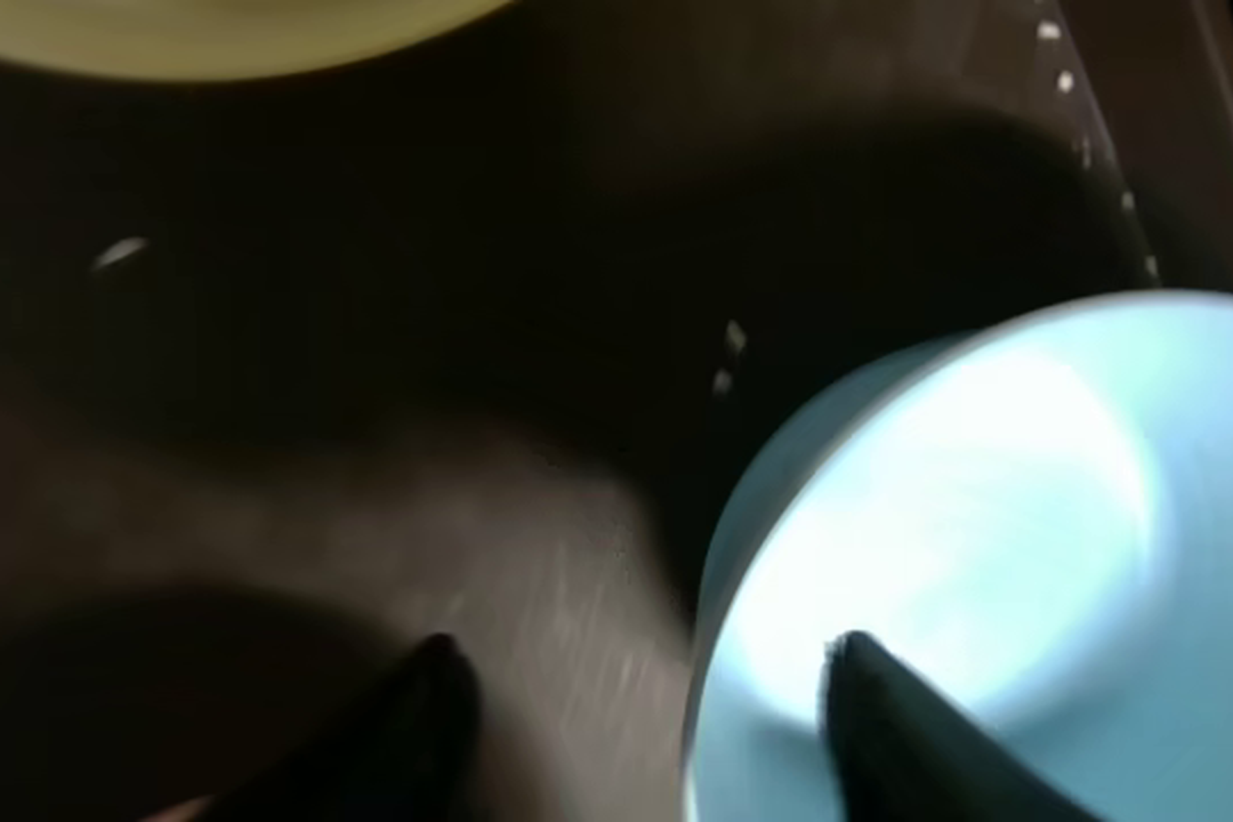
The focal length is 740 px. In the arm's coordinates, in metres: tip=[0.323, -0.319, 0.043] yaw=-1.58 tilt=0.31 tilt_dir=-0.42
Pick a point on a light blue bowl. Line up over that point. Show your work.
Light blue bowl: pixel (1056, 501)
Spot straight below the gripper: (601, 552)
Gap right in the picture ≈ 0.086 m
Gap up in the picture ≈ 0.010 m
Picture right, in the arm's axes = (cos(yaw), sin(yaw)) = (cos(-1.58), sin(-1.58)) = (-0.009, -1.000)
Picture up, in the arm's axes = (-sin(yaw), cos(yaw)) = (1.000, -0.009)
Move = gap right × picture right + gap up × picture up = 0.086 × (-0.009, -1.000) + 0.010 × (1.000, -0.009) = (0.009, -0.086) m
Goal = tip + move = (0.323, -0.319) + (0.009, -0.086) = (0.332, -0.405) m
Distance to move = √(0.009² + (-0.086)²) = 0.086 m
Already lined up (within 0.02 m)? 0.086 ≥ 0.02, so no
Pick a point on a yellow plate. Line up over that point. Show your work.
Yellow plate: pixel (113, 37)
Spot straight below the gripper: (601, 552)
Gap right in the picture ≈ -0.076 m
Gap up in the picture ≈ 0.085 m
Picture right, in the arm's axes = (cos(yaw), sin(yaw)) = (cos(-1.58), sin(-1.58)) = (-0.009, -1.000)
Picture up, in the arm's axes = (-sin(yaw), cos(yaw)) = (1.000, -0.009)
Move = gap right × picture right + gap up × picture up = -0.076 × (-0.009, -1.000) + 0.085 × (1.000, -0.009) = (0.086, 0.075) m
Goal = tip + move = (0.323, -0.319) + (0.086, 0.075) = (0.409, -0.244) m
Distance to move = √(0.086² + 0.075²) = 0.114 m
Already lined up (within 0.02 m)? 0.114 ≥ 0.02, so no
